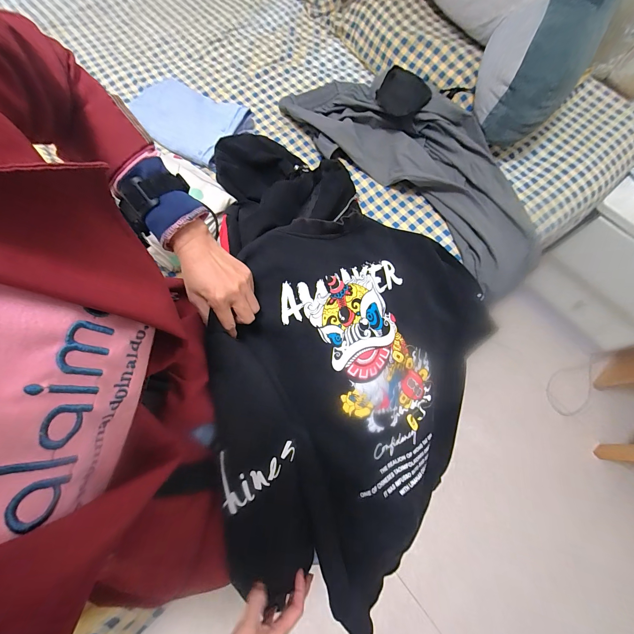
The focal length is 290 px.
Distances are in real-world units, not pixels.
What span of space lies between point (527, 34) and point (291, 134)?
0.55 meters

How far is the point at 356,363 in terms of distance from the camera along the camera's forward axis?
451 mm

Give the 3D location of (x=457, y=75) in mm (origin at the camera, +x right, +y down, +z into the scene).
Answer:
(359, -619, 738)

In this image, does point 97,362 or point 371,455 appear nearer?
point 97,362

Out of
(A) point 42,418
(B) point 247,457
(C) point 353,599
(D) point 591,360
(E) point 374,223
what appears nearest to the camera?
(A) point 42,418

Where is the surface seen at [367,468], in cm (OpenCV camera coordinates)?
(7.8, 23.4, 44.4)

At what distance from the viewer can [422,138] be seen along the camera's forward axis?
2.377 ft

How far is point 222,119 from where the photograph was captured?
0.71m

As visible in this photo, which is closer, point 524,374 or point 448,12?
point 448,12

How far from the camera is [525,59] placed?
1.889ft

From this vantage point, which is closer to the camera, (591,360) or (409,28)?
(409,28)

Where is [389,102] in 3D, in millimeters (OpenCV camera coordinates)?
(178, -525, 704)

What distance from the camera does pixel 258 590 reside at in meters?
0.36

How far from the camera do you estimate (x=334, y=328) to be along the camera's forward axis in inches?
17.37

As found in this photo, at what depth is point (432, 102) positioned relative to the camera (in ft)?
2.21

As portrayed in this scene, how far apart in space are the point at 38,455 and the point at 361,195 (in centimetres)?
70.1

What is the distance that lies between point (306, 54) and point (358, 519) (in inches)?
46.98

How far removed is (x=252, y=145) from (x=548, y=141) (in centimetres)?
76.7

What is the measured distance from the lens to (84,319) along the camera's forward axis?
0.18 meters

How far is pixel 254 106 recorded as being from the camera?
0.79 metres

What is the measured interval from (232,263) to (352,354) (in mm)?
223

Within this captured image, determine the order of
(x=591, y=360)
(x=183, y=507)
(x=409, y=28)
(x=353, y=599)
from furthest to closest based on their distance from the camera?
1. (x=591, y=360)
2. (x=409, y=28)
3. (x=353, y=599)
4. (x=183, y=507)

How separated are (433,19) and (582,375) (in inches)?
48.97
